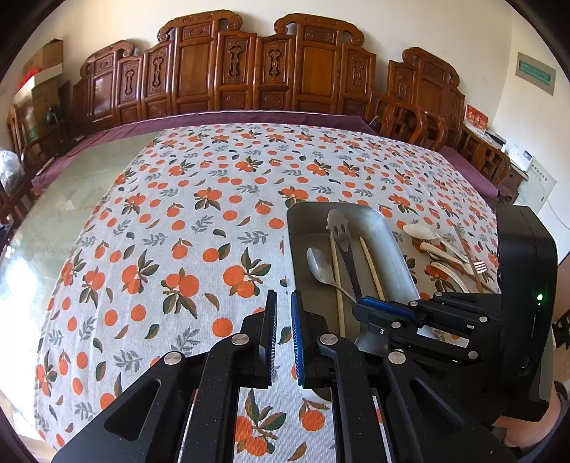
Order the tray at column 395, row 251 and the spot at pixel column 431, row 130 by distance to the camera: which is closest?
the tray at column 395, row 251
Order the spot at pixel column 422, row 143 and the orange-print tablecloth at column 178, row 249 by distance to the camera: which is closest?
the orange-print tablecloth at column 178, row 249
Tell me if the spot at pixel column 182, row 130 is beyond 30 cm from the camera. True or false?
true
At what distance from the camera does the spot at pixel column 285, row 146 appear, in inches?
The camera is 18.8 in from the spot at pixel column 285, row 146.
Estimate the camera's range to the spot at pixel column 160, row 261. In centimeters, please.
About 24.3 cm.
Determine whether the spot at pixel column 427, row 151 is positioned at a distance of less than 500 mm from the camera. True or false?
false
